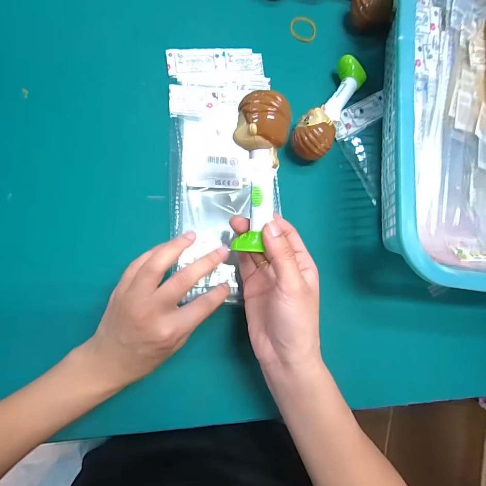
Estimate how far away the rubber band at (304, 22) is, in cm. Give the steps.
Edges: (289, 29), (316, 29)
Real size ≈ 3.2 cm
Size in the image = 316 − 289 = 27 px
Focal length ≈ 290 px
Distance from the camera = focal length × real size / size in the image = 290 × 3.2 / 27 = 34.4 cm
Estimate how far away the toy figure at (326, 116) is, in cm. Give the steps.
Edges: (361, 64), (299, 158)
Real size ≈ 12.4 cm
Size in the image = √((361 − 299)² + (158 − 64)²) = 113 px
Distance from the camera = focal length × real size / size in the image = 290 × 12.4 / 113 = 31.8 cm
